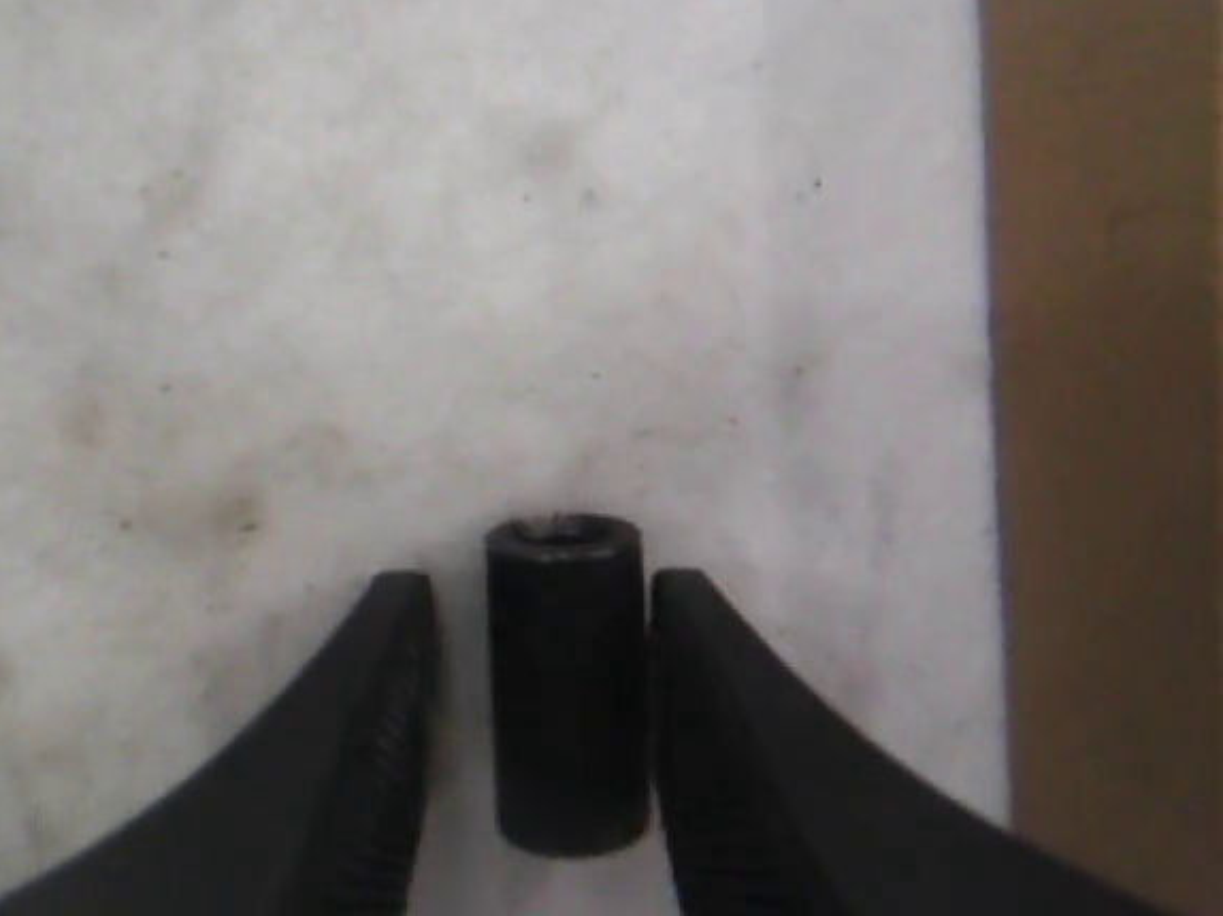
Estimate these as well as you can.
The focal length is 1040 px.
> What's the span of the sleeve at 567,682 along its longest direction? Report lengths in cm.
4 centimeters
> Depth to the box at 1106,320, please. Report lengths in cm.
11 centimeters
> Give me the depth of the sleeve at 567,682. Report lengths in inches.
4 inches
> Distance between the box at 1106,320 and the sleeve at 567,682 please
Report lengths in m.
0.07 meters
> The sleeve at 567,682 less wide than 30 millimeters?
yes
